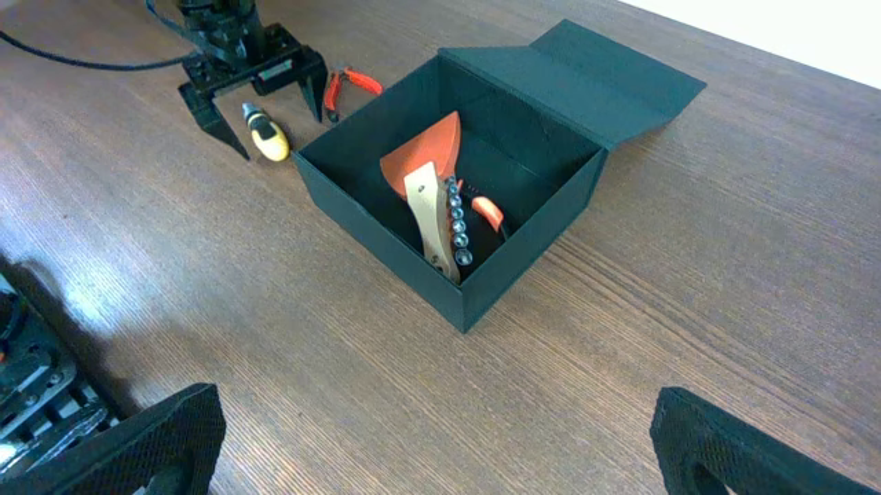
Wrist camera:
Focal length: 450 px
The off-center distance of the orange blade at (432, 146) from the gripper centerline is 0.6 cm left.
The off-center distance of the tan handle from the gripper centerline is 1.1 cm left.
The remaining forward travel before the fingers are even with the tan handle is 31.7 cm.
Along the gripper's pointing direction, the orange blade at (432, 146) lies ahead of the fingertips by 36.4 cm.
